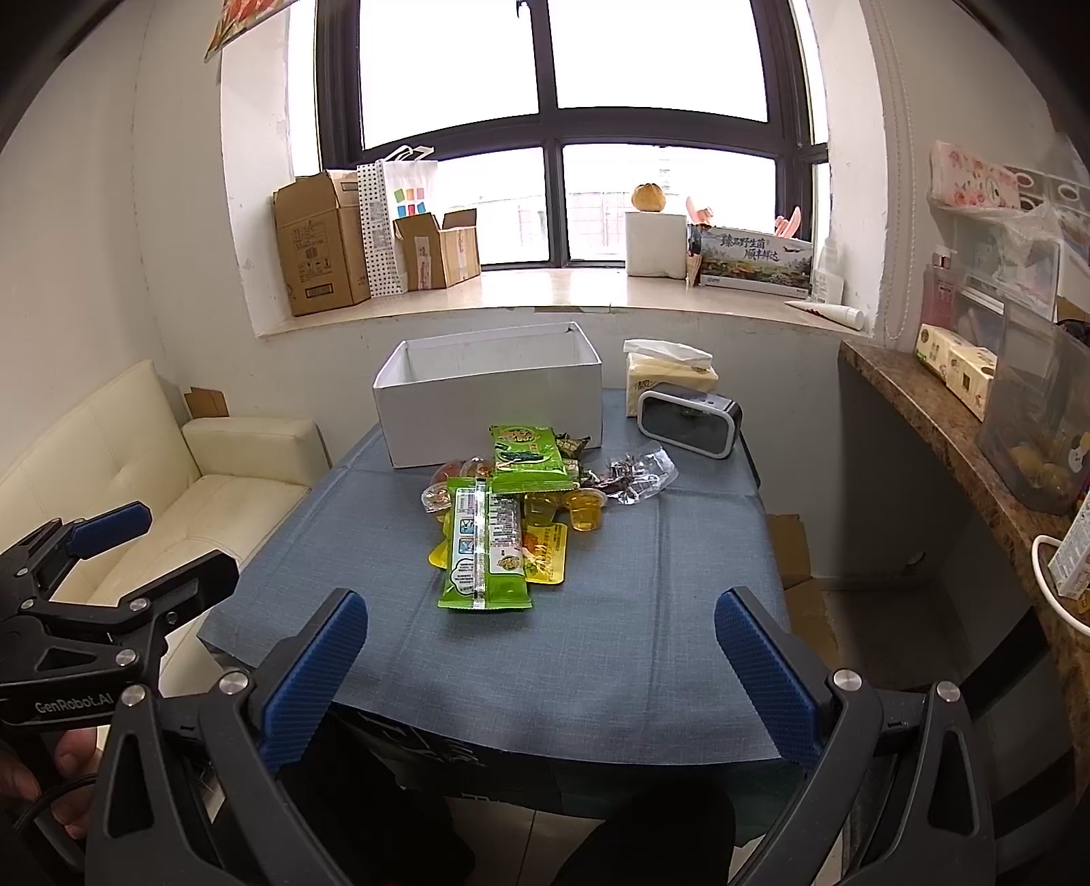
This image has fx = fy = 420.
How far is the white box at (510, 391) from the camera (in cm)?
52.6
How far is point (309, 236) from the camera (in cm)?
87.0
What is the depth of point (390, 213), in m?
0.913
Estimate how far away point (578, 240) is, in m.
1.159
